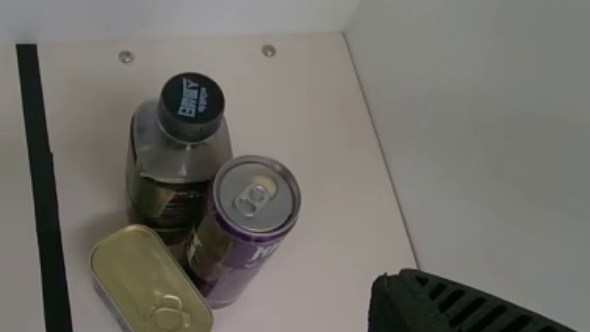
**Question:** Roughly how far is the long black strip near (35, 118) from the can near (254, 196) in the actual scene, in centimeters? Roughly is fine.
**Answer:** 25cm

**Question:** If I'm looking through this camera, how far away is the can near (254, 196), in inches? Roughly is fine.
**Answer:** 15in

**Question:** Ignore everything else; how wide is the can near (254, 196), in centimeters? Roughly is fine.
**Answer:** 5cm

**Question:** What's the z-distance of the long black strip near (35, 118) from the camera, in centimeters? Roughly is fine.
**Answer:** 53cm

